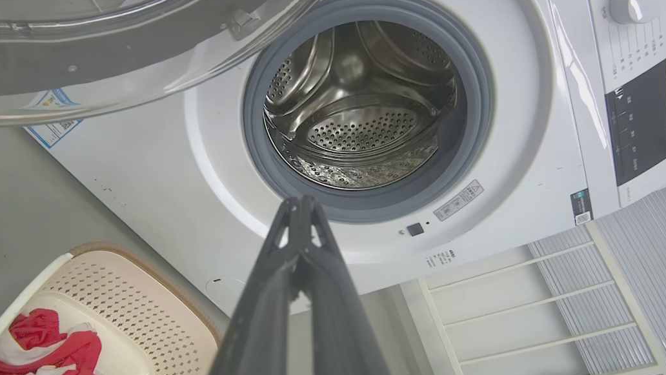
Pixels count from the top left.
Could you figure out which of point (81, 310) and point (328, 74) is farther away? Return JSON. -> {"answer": "point (328, 74)"}
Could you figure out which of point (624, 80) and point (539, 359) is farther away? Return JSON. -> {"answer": "point (539, 359)"}
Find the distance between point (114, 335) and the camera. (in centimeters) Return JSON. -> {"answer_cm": 47.7}
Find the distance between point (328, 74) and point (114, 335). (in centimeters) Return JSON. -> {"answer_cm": 69.9}
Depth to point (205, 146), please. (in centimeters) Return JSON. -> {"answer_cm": 47.8}
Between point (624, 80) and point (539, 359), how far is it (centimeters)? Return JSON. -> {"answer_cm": 162.5}
